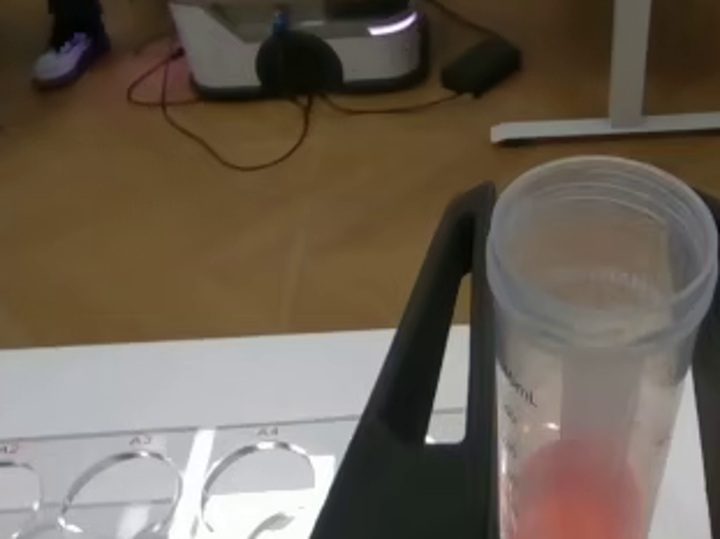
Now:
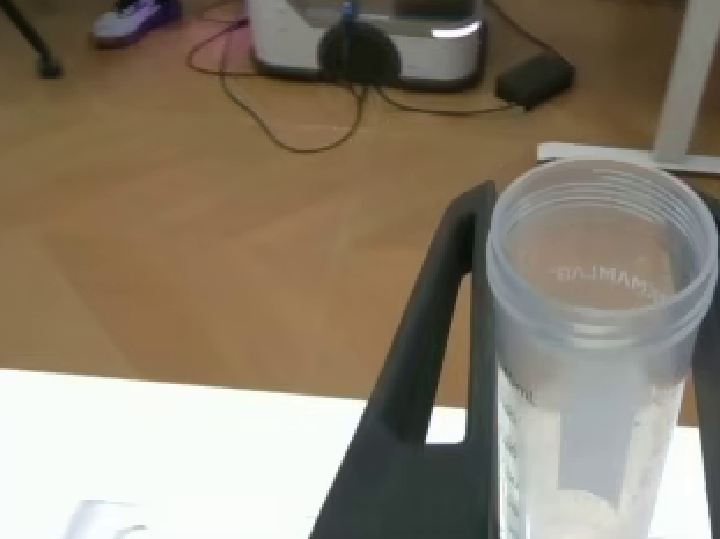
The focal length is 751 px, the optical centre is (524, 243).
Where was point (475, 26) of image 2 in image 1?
[412, 19]
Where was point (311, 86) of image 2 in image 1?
[254, 104]
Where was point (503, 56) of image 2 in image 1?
[446, 47]
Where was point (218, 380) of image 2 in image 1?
hidden
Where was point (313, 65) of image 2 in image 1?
[254, 82]
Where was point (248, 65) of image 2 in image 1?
[189, 93]
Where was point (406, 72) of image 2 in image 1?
[349, 76]
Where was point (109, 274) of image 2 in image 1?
[63, 317]
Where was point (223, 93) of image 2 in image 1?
[166, 123]
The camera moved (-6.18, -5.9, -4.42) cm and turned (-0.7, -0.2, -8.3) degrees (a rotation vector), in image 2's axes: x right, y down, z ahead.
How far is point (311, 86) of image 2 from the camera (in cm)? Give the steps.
Same point in image 1: (254, 104)
Lens distortion: small
With the camera's turn undone = (254, 104) rotated by (0.7, 0.2, 8.3) degrees = (280, 57)
Disparity in x = 280 - 311 = -31 px
Pixels from centre = 280 - 524 = -244 px
Depth = (focal length * move right - pixels from centre * move ahead) / disparity = (751 * (-6.18) - (-244) * (-4.42)) / (-31) = (-4641.18 - 1078.48) / (-31) = -5719.66 / (-31) = 184.5 cm
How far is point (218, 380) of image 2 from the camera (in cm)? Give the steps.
Same point in image 1: hidden, so can't triangulate
Depth: about 120.4 cm
